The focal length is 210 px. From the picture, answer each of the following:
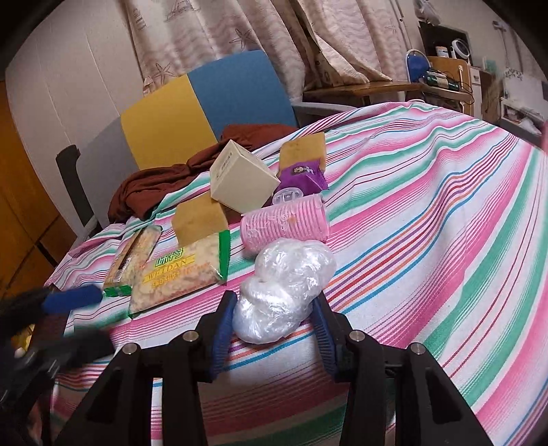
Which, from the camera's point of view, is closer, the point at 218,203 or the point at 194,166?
the point at 218,203

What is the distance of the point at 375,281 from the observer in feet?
0.390

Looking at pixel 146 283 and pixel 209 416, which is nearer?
pixel 209 416

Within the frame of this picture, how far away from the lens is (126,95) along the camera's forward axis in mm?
740

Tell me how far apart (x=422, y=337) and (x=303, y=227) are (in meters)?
0.103

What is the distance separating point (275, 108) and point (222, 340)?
96.2 cm

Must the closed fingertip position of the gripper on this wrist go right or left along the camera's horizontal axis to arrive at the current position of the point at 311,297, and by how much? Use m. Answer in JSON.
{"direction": "right", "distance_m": 0.019}

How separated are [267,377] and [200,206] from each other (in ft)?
0.557

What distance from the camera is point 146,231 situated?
0.236 m

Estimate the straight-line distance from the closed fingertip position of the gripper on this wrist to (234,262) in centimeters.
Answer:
6.0

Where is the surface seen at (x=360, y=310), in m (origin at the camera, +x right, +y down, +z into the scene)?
(0.050, 0.040, 0.109)

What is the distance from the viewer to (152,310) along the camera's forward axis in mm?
160

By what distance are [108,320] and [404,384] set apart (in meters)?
0.255

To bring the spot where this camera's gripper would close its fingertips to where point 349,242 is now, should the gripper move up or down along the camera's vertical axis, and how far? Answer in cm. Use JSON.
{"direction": "up", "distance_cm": 3.5}

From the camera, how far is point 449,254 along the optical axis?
0.344 feet

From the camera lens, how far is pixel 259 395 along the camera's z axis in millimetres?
89

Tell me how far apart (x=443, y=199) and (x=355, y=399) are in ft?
0.585

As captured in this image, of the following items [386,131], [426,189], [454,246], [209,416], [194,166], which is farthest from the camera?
[194,166]

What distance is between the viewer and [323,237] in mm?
145

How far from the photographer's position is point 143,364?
0.059m

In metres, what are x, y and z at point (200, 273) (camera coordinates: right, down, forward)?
(-0.056, 0.026, 0.155)

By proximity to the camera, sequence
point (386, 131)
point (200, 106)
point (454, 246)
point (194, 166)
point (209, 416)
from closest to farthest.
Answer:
1. point (209, 416)
2. point (454, 246)
3. point (386, 131)
4. point (194, 166)
5. point (200, 106)

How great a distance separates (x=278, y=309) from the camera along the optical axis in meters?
0.098

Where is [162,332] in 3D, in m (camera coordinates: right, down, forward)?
(-0.087, 0.072, 0.139)

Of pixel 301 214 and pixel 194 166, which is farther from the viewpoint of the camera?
pixel 194 166

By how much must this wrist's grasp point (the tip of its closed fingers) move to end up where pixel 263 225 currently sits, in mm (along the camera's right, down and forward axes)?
(-8, -47, 23)

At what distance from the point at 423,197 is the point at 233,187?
7.06 inches
